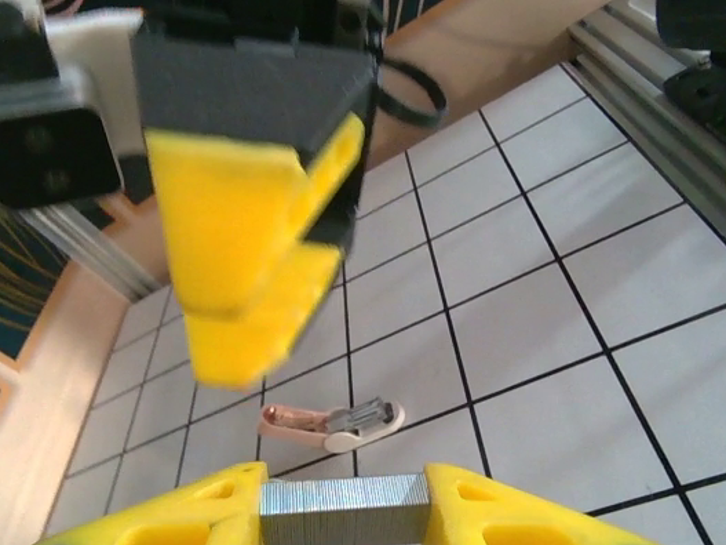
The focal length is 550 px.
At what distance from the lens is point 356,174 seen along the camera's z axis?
18.4 cm

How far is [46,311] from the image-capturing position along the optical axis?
2.355ft

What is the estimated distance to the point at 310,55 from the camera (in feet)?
0.447

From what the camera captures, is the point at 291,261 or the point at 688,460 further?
the point at 688,460

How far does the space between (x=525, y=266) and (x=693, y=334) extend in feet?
0.462

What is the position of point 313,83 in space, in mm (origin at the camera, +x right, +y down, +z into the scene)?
(-12, -44, 130)

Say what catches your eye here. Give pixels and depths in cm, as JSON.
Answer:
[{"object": "stapler", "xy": [332, 421], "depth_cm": 42.7}, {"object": "staples", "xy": [342, 511], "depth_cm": 8.2}]

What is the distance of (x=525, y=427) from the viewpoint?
14.43 inches

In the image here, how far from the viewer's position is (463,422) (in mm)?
394

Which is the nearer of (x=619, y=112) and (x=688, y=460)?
(x=688, y=460)

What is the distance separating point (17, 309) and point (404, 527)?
2.456 feet

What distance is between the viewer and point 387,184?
67.0 cm

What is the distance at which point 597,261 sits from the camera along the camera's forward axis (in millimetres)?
427

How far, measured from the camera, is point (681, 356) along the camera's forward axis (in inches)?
13.56

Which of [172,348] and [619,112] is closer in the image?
[619,112]

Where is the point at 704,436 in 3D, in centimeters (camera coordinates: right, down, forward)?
(19.0, 9.2, 30.7)

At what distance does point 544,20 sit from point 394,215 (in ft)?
1.033

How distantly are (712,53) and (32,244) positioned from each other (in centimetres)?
80.7
